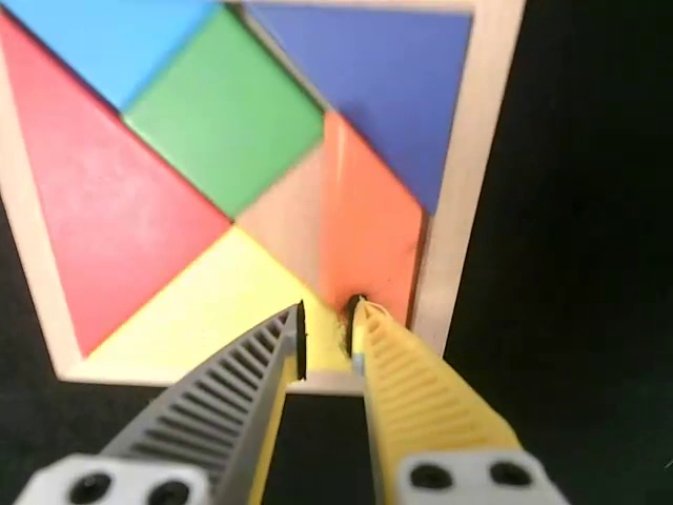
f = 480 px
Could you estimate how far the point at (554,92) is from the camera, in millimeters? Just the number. 109
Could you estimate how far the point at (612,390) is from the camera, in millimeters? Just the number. 147
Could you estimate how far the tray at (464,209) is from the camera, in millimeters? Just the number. 121
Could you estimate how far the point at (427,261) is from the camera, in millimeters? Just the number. 128
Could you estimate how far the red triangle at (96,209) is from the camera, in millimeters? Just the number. 124
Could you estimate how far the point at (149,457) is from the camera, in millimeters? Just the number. 78
